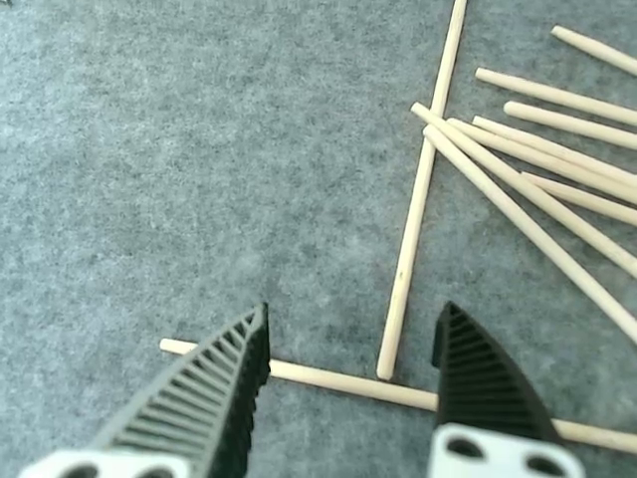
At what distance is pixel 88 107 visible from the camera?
216 mm

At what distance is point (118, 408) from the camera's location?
0.564ft

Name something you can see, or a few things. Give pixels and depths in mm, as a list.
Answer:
- chopstick [328, 377]: 166 mm

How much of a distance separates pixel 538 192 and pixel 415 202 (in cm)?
4.8

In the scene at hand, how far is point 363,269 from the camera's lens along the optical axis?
0.587ft

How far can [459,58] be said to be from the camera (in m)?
0.205

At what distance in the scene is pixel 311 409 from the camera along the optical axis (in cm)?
16.6

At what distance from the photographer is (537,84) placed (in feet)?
0.634

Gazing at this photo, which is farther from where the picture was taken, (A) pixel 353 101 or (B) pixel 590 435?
(A) pixel 353 101

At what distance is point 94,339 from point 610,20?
0.265 metres

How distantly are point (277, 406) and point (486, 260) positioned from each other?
97 mm

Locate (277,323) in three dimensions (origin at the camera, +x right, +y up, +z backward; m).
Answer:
(-0.016, -0.032, -0.176)

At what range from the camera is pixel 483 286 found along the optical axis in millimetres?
173

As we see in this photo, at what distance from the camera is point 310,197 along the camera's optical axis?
0.624 ft

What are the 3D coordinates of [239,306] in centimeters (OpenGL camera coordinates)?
(-3.1, -2.6, -17.9)

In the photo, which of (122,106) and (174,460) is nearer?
(174,460)

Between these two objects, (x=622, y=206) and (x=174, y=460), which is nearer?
(x=174, y=460)

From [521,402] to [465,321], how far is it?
1.18 inches
